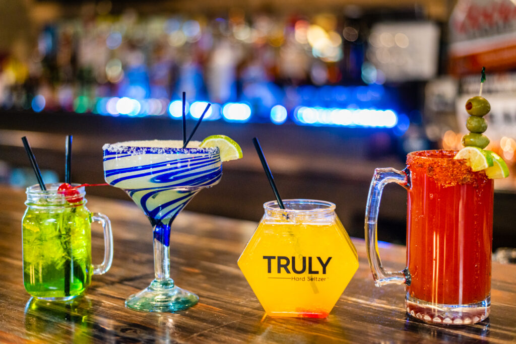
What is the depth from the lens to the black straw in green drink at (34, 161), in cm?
89.9
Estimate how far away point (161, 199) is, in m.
0.817
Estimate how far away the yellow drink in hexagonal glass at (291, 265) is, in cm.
79.6
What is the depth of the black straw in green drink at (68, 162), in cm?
91.1
